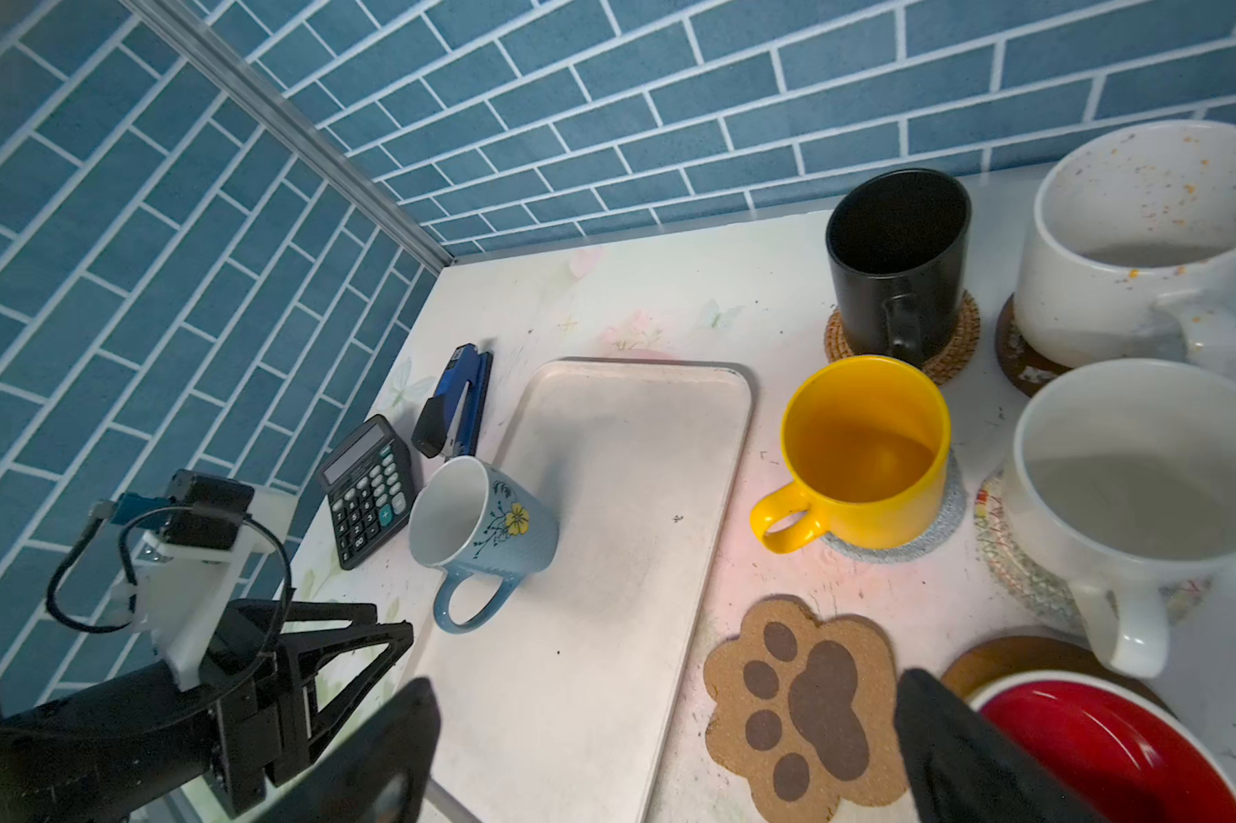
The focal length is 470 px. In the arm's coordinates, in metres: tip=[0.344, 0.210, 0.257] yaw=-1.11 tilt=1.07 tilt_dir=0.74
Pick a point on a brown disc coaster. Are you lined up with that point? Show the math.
Brown disc coaster: at (950, 359)
Going straight down, the gripper lands at: (836, 717)
Error right in the picture: about 0.120 m
Error up in the picture: about 0.207 m
Picture right, in the arm's axes = (cos(yaw), sin(yaw)) = (cos(-1.11), sin(-1.11)) = (0.445, -0.896)
Picture up, in the arm's axes = (-sin(yaw), cos(yaw)) = (0.896, 0.445)
Move = error right * picture right + error up * picture up = 0.120 * (0.445, -0.896) + 0.207 * (0.896, 0.445) = (0.239, -0.015) m
Goal = tip + move = (0.344, 0.210) + (0.239, -0.015) = (0.583, 0.195) m
Distance to move = sqrt(0.239^2 + (-0.015)^2) = 0.239 m
Lined up (within 0.02 m)? 0.239 >= 0.02, so no
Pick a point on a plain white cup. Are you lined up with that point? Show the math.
Plain white cup: at (1142, 434)
Going straight down, the gripper lands at: (836, 717)
Error right in the picture: about 0.168 m
Error up in the picture: about 0.104 m
Picture right, in the arm's axes = (cos(yaw), sin(yaw)) = (cos(-1.11), sin(-1.11)) = (0.445, -0.896)
Picture up, in the arm's axes = (-sin(yaw), cos(yaw)) = (0.896, 0.445)
Move = error right * picture right + error up * picture up = 0.168 * (0.445, -0.896) + 0.104 * (0.896, 0.445) = (0.168, -0.104) m
Goal = tip + move = (0.344, 0.210) + (0.168, -0.104) = (0.512, 0.106) m
Distance to move = sqrt(0.168^2 + (-0.104)^2) = 0.198 m
Lined up (within 0.02 m)? 0.198 >= 0.02, so no
